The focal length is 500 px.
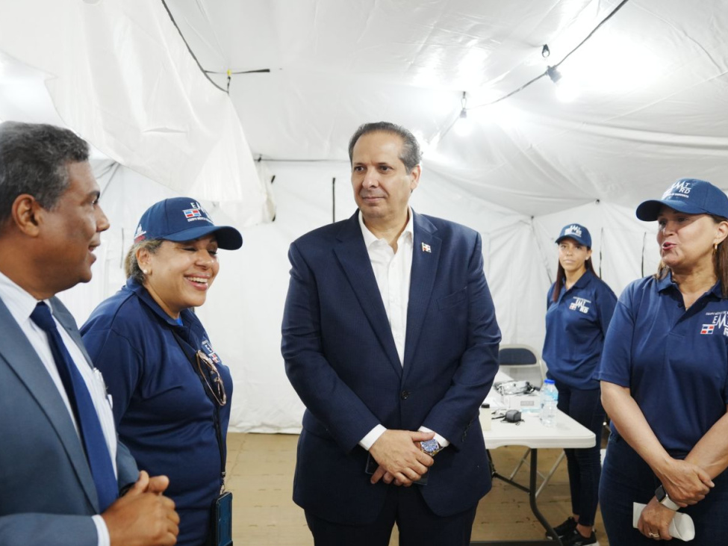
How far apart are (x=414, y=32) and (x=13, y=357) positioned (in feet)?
6.73

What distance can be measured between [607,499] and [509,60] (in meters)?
1.95

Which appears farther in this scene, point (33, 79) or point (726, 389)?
point (33, 79)

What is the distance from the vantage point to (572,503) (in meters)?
3.39

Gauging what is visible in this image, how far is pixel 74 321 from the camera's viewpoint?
113cm

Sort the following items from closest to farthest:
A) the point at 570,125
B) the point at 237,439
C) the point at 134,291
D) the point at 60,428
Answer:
1. the point at 60,428
2. the point at 134,291
3. the point at 570,125
4. the point at 237,439

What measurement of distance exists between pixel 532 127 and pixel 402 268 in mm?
2183

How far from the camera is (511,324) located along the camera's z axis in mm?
5784

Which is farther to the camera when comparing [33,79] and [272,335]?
[272,335]

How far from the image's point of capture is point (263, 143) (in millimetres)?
4793

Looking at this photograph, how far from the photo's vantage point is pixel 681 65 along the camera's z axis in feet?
6.84

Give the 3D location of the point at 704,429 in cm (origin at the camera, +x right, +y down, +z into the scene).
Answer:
(109, 50, 163)

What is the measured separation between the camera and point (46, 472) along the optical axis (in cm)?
76

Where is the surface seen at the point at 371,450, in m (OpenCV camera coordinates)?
(0.02, 0.49, 1.40)

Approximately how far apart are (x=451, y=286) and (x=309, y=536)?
2.45m

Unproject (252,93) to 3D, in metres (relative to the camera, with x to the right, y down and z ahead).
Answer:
(-0.76, -1.23, 3.44)

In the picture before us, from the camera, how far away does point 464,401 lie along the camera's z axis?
147 cm

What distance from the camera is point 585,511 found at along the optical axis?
3084 mm

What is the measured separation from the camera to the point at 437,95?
3249 mm

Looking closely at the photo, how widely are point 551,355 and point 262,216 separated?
3.01 meters

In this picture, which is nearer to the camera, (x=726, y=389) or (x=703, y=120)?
(x=726, y=389)

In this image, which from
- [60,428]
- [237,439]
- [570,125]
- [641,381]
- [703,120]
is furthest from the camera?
[237,439]

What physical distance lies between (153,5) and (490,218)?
4.71 meters
